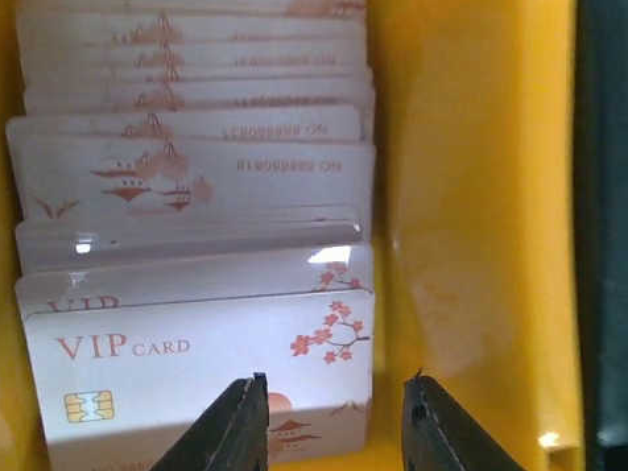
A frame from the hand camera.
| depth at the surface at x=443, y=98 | 10.8 cm |
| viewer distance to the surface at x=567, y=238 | 8.5 cm |
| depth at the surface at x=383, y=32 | 14.1 cm |
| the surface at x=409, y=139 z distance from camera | 12.9 cm |
